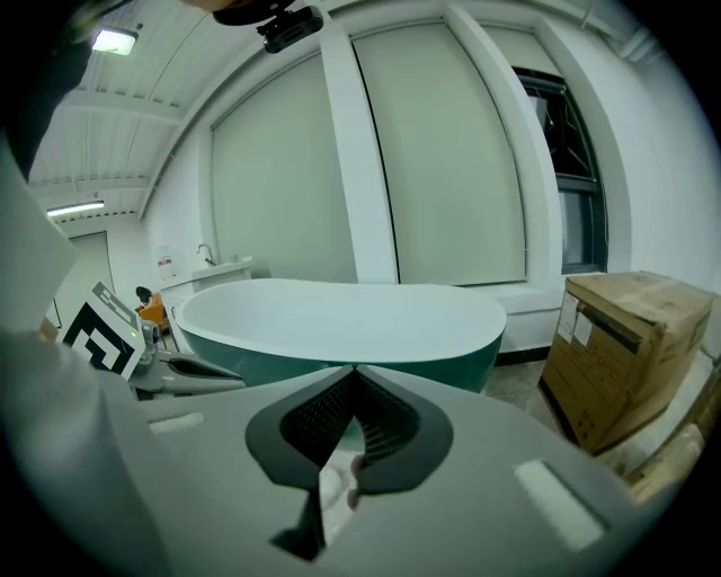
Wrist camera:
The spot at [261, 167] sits 1.08 m from the camera.
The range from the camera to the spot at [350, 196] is 0.83 m.
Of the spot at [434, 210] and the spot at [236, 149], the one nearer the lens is the spot at [434, 210].
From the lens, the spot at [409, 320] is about 0.78 m away.
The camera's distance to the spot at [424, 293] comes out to 0.76 m.
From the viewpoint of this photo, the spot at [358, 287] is 0.88 m away.
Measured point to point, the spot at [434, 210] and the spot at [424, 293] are 0.46 m apart.
